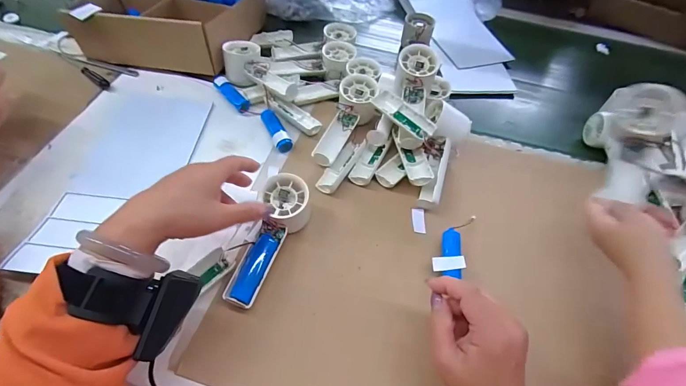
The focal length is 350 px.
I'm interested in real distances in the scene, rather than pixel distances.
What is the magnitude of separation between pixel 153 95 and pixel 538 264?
61.0cm

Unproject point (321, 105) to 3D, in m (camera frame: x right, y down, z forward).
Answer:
(-0.035, -0.140, 0.554)

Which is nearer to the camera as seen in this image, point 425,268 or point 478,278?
point 425,268

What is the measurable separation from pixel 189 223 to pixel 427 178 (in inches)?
11.14

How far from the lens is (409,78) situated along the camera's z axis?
19.02 inches

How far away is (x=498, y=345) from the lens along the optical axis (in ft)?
0.880

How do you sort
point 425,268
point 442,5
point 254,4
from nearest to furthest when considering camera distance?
point 425,268
point 254,4
point 442,5

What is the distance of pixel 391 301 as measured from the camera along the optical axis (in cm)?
38.3

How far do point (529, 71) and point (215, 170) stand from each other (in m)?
0.986

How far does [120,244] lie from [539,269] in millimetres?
465

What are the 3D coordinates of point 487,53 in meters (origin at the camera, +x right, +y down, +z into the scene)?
(0.289, -0.279, 0.694)

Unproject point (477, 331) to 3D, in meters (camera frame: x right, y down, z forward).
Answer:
(0.108, 0.111, 0.279)

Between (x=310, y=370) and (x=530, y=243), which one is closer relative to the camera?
(x=310, y=370)

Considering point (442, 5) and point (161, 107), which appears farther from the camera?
point (442, 5)

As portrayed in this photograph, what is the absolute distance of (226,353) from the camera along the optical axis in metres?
0.349

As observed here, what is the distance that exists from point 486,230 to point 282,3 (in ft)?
1.991

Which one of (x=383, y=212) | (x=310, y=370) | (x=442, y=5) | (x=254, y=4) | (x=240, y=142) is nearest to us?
(x=310, y=370)

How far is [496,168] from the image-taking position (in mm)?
523

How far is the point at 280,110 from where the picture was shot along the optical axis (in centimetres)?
52.2

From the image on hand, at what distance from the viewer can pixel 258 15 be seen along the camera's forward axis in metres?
0.671

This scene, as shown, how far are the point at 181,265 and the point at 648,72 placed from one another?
106.8cm

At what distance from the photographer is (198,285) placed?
0.978 ft

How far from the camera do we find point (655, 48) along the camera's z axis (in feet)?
2.595
